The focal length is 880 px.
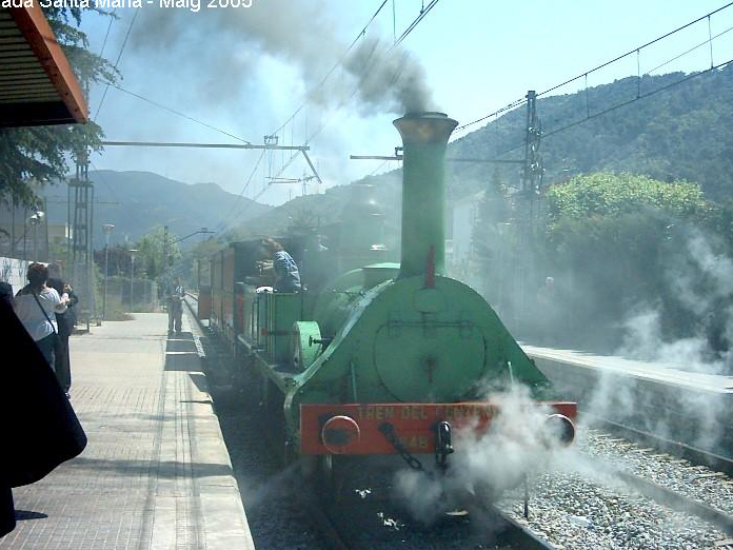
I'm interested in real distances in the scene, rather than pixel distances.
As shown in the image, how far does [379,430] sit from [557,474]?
2.82 m

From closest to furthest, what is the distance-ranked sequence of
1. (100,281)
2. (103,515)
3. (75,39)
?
(103,515), (75,39), (100,281)

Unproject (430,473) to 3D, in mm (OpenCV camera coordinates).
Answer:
(479, 1494, 6582)

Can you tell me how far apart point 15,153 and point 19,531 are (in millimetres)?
8690

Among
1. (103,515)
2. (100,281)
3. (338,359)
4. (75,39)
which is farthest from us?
(100,281)

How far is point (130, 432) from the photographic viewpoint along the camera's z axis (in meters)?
8.71

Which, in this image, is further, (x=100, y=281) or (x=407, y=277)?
(x=100, y=281)

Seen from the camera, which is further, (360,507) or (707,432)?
(707,432)

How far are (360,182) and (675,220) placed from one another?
51.0ft

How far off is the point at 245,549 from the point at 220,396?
9.48m

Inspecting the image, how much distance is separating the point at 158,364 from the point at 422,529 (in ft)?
35.8

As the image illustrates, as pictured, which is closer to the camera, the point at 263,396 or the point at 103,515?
the point at 103,515

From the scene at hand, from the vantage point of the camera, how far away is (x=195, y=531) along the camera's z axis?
16.7ft

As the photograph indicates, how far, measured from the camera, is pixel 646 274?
23.9 m

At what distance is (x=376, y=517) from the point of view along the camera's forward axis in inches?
268

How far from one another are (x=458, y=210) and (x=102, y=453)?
69197mm

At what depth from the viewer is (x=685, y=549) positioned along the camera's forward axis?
5876 mm

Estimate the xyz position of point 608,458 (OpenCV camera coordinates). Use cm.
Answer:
(262, 199, 947)

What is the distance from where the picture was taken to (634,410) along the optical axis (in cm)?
1345

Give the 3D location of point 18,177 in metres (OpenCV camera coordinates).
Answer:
(-5.19, -1.45, 13.09)

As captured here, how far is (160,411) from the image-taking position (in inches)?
400

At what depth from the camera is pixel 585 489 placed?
7.61 metres

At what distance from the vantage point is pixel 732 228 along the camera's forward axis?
19.4 meters
